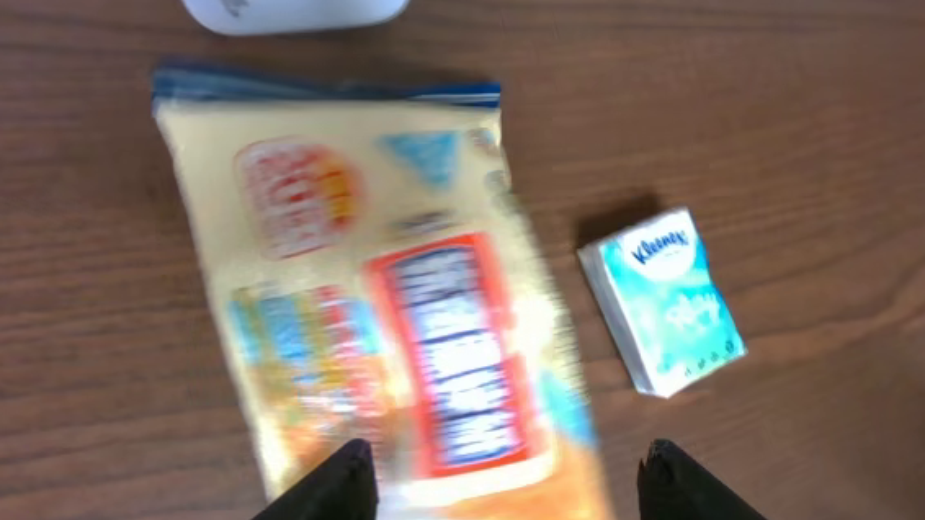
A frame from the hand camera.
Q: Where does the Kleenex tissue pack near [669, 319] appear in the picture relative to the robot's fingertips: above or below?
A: above
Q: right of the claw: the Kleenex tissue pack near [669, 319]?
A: yes
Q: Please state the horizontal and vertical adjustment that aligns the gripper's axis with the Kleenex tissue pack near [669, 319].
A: 7.2 cm to the right / 4.3 cm down
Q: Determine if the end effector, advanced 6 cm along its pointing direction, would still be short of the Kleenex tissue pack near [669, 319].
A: yes
